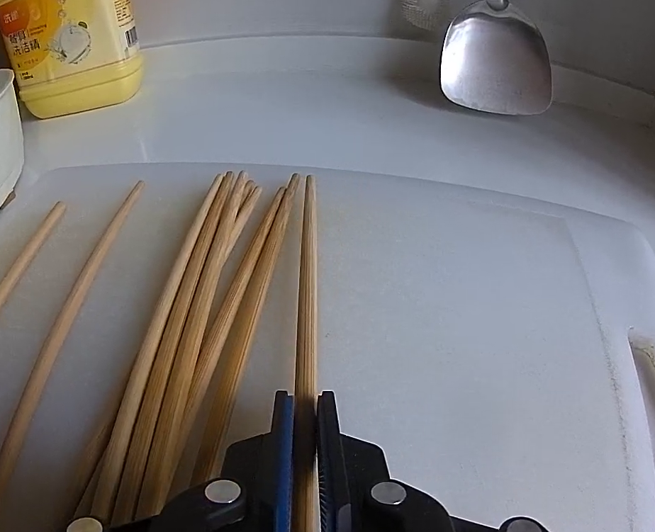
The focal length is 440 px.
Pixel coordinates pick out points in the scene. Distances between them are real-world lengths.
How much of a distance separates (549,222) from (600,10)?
296mm

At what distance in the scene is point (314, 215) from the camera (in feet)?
0.653

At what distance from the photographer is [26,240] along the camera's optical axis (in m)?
0.201

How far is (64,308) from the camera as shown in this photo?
0.530 ft

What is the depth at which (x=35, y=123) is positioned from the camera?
36.2cm

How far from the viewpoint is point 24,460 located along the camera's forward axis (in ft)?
0.372

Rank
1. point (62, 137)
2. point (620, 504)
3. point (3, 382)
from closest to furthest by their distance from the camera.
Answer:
1. point (620, 504)
2. point (3, 382)
3. point (62, 137)

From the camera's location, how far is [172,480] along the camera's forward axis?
113 mm

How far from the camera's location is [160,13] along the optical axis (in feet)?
1.211

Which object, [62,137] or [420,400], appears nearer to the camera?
[420,400]

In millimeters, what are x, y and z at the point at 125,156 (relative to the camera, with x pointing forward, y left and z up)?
(282, 143, 81)

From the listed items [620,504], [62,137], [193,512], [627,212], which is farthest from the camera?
[62,137]

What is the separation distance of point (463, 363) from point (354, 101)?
25.6cm

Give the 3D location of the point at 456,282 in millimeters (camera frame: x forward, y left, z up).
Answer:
(177, -54, -6)

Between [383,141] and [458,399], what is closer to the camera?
[458,399]

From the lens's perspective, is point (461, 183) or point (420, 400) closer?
point (420, 400)

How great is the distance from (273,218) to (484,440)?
13.0 cm

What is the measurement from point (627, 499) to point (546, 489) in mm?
35

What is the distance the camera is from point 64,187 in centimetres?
23.8

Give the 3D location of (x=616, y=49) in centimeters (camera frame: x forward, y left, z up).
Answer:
(33.4, -29.7, 22.9)

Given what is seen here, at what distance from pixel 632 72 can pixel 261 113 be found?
0.385 m

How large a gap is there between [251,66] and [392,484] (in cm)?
41.3

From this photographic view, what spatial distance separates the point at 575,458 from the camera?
12.0cm
